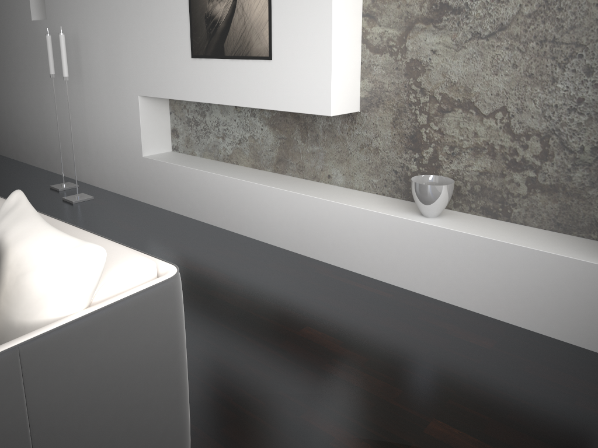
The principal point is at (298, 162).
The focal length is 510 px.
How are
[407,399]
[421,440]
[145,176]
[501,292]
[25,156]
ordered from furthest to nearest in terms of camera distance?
[25,156] > [145,176] > [501,292] > [407,399] > [421,440]

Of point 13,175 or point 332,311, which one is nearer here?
point 332,311

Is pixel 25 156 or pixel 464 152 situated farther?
pixel 25 156

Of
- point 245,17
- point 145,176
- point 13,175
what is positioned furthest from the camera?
point 13,175

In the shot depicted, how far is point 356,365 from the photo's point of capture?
6.76ft

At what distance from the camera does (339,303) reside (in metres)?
2.56

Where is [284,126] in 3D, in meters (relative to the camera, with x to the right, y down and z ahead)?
(-0.10, -0.24, 3.44)

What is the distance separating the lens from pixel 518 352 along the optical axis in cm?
215

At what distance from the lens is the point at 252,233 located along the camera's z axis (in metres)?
3.41

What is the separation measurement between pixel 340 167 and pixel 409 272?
0.82 meters

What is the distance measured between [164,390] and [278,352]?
847mm

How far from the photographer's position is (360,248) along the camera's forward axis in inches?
112

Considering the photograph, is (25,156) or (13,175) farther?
(25,156)

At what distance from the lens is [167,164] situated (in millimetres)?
3897

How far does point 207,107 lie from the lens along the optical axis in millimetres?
3916

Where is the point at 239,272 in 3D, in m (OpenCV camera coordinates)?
(-0.33, 0.62, 2.90)

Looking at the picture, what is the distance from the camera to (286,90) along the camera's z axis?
118 inches

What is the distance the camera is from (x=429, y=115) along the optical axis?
2.75m

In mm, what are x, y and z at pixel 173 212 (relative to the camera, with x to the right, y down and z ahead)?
(-960, 386, 3940)

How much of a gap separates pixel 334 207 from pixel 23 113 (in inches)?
159

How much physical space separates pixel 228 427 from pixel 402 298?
1.18m

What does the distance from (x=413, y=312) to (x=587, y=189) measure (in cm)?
97

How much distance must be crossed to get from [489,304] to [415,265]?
0.40 metres
